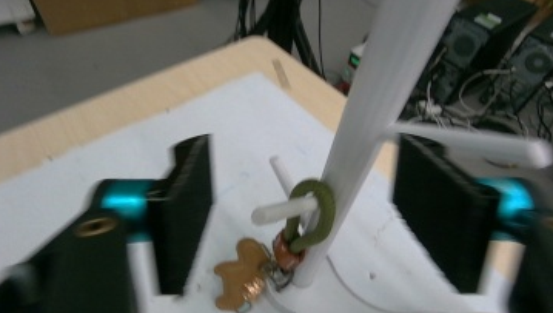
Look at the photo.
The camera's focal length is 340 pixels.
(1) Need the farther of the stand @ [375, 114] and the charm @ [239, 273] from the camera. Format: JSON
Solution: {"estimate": "charm"}
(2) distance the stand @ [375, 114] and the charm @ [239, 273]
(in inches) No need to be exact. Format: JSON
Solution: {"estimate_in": 7}
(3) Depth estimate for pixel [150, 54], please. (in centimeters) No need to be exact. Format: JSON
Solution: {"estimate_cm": 152}
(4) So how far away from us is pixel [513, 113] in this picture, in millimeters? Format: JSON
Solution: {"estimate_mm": 1406}
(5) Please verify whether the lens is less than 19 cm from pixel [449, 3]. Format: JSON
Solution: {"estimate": true}
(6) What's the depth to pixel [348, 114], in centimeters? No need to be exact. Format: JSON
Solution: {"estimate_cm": 13}
